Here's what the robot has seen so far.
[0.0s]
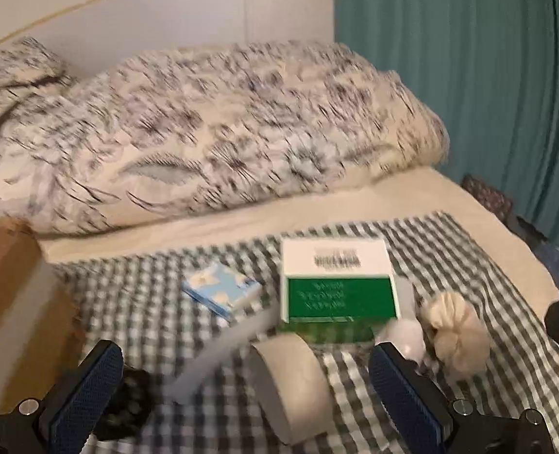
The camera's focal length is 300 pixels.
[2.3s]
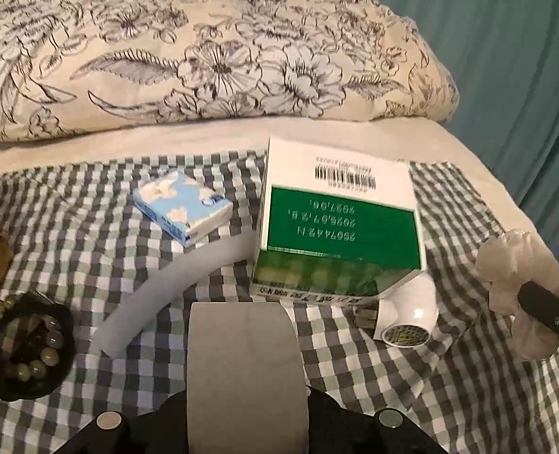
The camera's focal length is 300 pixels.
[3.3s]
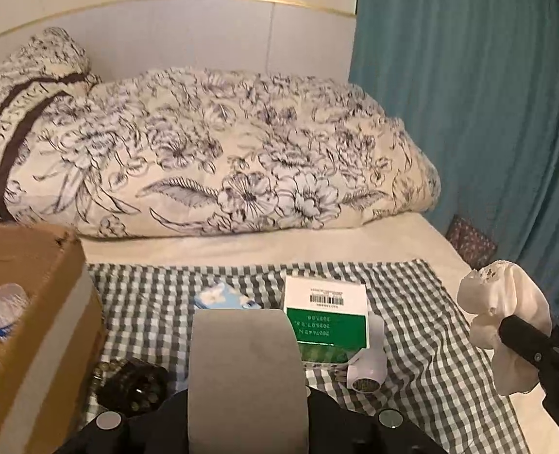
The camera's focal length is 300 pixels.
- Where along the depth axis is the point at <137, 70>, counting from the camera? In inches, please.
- 39.1 in
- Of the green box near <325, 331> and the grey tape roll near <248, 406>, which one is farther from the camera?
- The green box
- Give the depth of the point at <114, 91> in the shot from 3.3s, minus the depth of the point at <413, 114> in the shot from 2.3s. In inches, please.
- 4.6 in
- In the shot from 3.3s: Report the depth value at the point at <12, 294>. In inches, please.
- 8.7 in
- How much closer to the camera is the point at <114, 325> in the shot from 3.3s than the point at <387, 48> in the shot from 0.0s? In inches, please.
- 29.8 in
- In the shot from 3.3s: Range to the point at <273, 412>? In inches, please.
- 2.5 in
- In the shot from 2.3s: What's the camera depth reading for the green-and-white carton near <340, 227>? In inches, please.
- 5.9 in
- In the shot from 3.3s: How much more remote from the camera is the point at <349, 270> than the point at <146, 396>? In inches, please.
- 8.8 in
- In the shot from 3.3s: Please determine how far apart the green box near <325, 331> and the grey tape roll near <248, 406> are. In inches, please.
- 9.0 in
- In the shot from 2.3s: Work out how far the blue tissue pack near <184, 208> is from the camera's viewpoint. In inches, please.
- 9.0 in
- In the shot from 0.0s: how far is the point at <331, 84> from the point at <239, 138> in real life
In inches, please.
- 9.8 in
